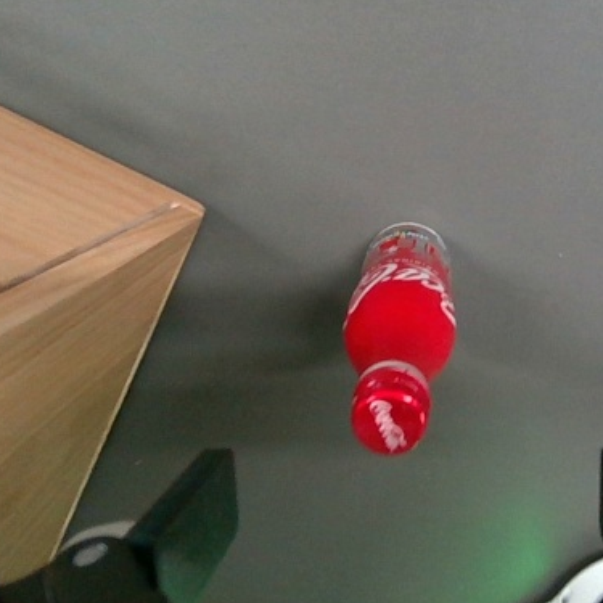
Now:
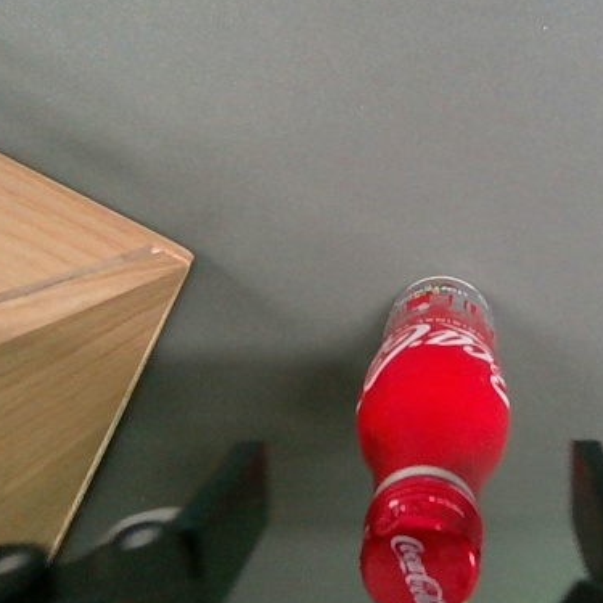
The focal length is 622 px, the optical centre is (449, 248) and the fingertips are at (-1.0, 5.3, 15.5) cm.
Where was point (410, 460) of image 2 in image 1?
[383, 358]
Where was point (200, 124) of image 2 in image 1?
[205, 99]
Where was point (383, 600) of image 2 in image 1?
[365, 441]
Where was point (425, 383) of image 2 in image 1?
[392, 308]
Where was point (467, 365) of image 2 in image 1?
[423, 295]
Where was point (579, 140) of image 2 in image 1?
[518, 113]
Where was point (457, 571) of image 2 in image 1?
[413, 422]
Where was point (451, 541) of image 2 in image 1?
[409, 404]
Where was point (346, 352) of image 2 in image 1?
[332, 284]
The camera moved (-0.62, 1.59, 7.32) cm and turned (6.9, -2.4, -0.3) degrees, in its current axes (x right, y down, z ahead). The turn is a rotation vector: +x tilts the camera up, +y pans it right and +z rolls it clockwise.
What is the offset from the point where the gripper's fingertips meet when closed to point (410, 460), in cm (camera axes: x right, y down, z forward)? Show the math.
Match in image 1: (383, 358)
Lens distortion: small, but the point shifts too little to triangulate reliably
Depth: about 16.6 cm
Right of the camera = (x - centre x) * depth / focal length = (410 - 449) * 16.6 / 622 = -1.0 cm
Down from the camera = (y - centre y) * depth / focal length = (460 - 248) * 16.6 / 622 = 5.7 cm
Offset = (right, down, depth) - fingertips = (-1.0, 5.7, 16.6) - (-1.0, 5.3, 15.5) = (0.0, 0.4, 1.1) cm
Between the fingers? maybe
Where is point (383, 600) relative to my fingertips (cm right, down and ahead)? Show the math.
Match in image 1: (365, 441)
Lens distortion: small
Without the rotation = (365, 441) rotated by (-6.9, 2.4, 0.3) degrees = (387, 525)
Shift in y = 525 - 600 = -75 px
Pixels from centre = 525 - 248 = 277 px
Depth = (focal length * move down - pixels from centre * move ahead) / shift = (622 * 1.59 - 277 * 7.32) / (-75) = (988.98 - 2027.64) / (-75) = -1038.66 / (-75) = 13.8 cm
Right of the camera = (x - centre x) * depth / focal length = (383 - 449) * 13.8 / 622 = -1.5 cm
Down from the camera = (y - centre y) * depth / focal length = (600 - 248) * 13.8 / 622 = 7.8 cm
Offset = (right, down, depth) - fingertips = (-1.5, 7.8, 13.8) - (-1.0, 5.3, 15.5) = (-0.5, 2.5, -1.7) cm
Between the fingers? no
